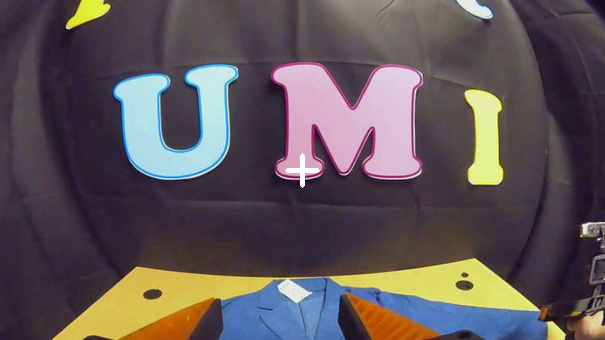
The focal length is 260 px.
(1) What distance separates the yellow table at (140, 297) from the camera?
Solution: Its depth is about 49.7 centimetres.
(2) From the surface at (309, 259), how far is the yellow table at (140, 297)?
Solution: About 48.1 centimetres.
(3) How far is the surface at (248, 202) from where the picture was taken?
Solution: Roughly 61.8 centimetres from the viewpoint.
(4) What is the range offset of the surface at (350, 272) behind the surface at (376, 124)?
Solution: Around 9.1 centimetres deeper.
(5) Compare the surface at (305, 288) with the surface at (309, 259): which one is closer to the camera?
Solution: The surface at (305, 288) is closer.
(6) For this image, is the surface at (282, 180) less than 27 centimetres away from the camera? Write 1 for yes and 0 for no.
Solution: 0
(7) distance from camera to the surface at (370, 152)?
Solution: Its depth is about 60.3 centimetres.
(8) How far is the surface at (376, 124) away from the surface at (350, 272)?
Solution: It's about 45.9 centimetres.
